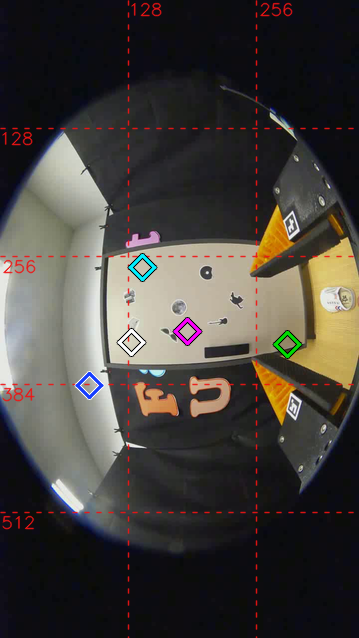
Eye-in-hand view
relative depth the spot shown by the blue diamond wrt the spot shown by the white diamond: 61.6 cm
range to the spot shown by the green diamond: 44.1 cm
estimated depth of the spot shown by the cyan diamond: 45.3 cm
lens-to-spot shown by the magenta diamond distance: 45.0 cm
